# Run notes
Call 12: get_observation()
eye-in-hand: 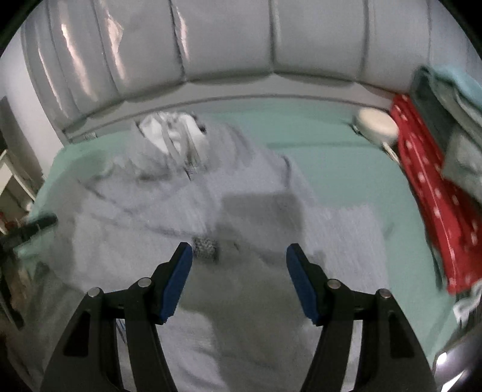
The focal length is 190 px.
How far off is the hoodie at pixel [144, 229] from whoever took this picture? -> 0.238 m
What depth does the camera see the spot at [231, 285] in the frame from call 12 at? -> 0.177 m
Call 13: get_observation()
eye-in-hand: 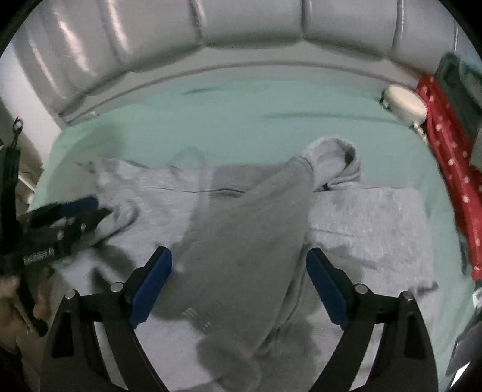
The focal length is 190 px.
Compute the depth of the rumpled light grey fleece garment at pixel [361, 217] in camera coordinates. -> 0.144 m
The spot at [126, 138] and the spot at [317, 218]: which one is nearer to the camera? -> The spot at [317, 218]
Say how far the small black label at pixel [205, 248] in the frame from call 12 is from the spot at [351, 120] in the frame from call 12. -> 0.392 m
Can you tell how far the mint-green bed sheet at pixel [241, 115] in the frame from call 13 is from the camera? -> 0.256 m
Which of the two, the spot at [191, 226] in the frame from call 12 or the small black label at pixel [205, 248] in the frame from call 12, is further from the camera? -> The spot at [191, 226] in the frame from call 12
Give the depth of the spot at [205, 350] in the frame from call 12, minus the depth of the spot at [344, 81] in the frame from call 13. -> -0.125 m
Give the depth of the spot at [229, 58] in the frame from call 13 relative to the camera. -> 0.267 m
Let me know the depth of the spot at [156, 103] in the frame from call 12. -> 0.359 m
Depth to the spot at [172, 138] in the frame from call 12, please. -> 0.274 m
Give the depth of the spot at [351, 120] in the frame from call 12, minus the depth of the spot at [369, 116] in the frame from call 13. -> 0.095 m
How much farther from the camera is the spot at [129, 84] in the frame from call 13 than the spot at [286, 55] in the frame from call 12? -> 0.061 m
